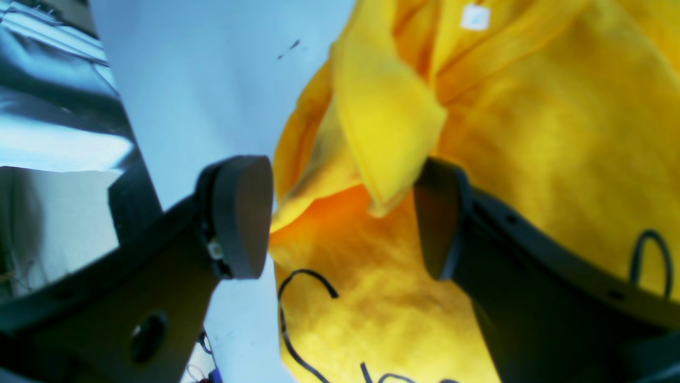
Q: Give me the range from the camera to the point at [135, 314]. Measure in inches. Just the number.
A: 2.4
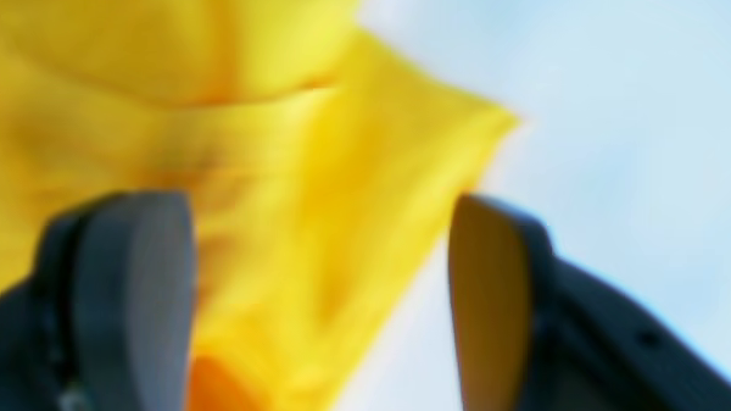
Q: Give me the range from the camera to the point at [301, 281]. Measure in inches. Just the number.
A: 7.8
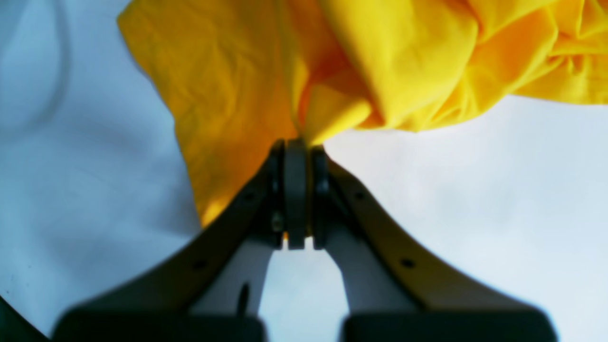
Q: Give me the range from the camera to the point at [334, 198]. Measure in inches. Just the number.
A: 3.5
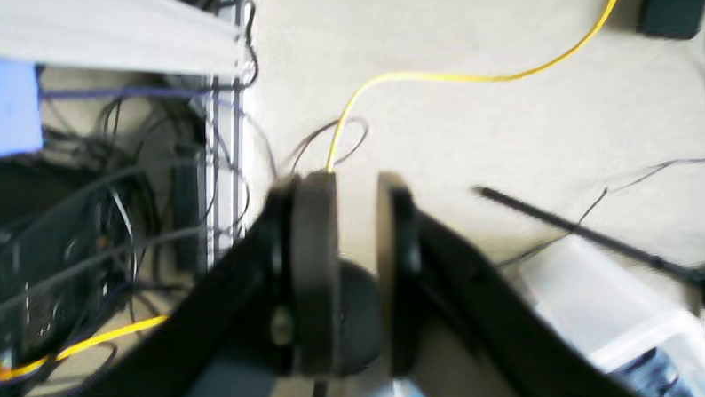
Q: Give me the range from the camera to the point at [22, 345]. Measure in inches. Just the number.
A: 22.9
